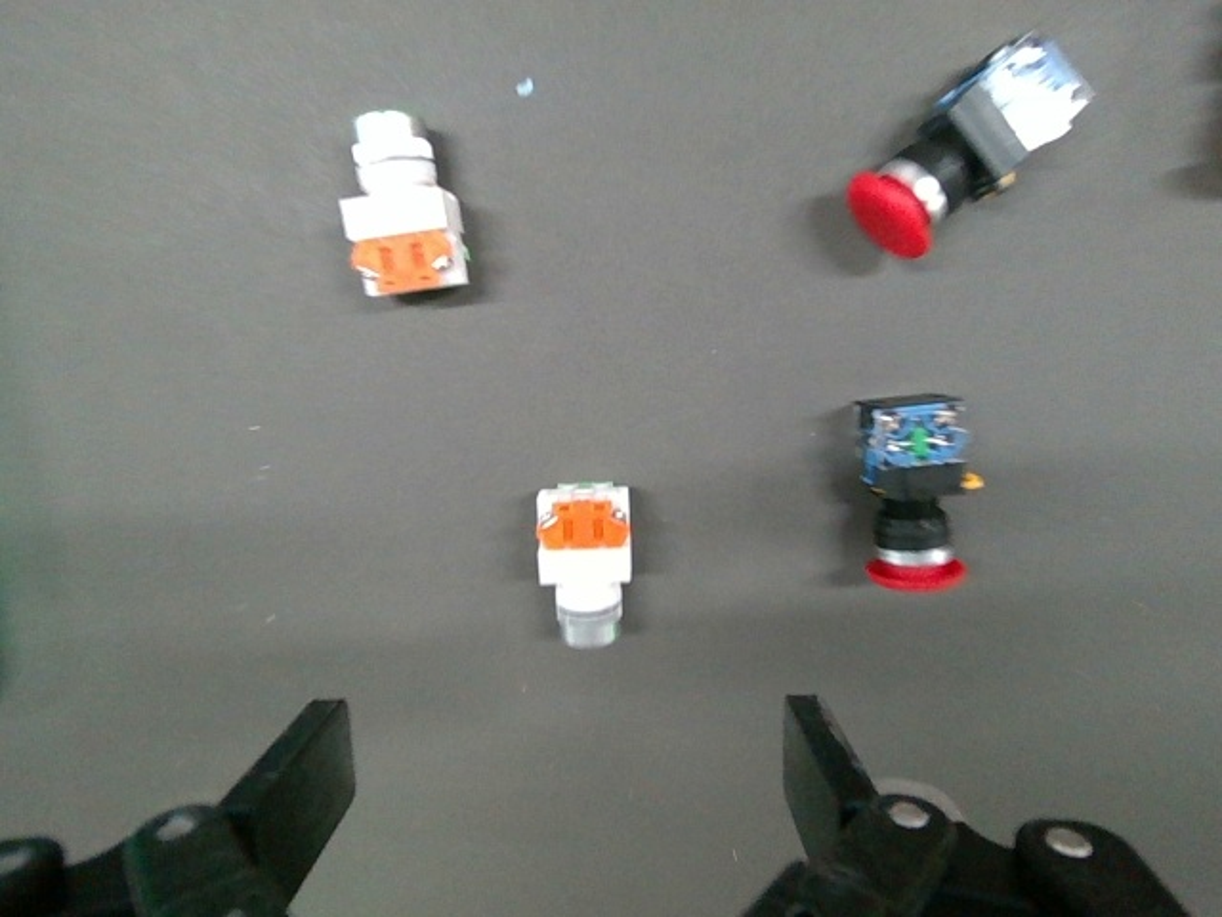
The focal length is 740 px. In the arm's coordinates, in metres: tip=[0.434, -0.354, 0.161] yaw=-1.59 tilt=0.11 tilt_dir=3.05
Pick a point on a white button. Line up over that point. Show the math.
White button: at (583, 554)
Spot straight below the gripper: (592, 561)
Gap right in the image ~ -0.003 m
Gap up in the image ~ 0.003 m
Image right, in the arm's axes = (cos(yaw), sin(yaw)) = (cos(-1.59), sin(-1.59)) = (-0.019, -1.000)
Image up, in the arm's axes = (-sin(yaw), cos(yaw)) = (1.000, -0.019)
Move = gap right * image right + gap up * image up = -0.003 * (-0.019, -1.000) + 0.003 * (1.000, -0.019) = (0.003, 0.003) m
Target = tip + move = (0.434, -0.354) + (0.003, 0.003) = (0.437, -0.351) m
Distance to move = sqrt(0.003**2 + 0.003**2) = 0.004 m
Lined up already (within 0.02 m)? 0.004 < 0.02, so yes
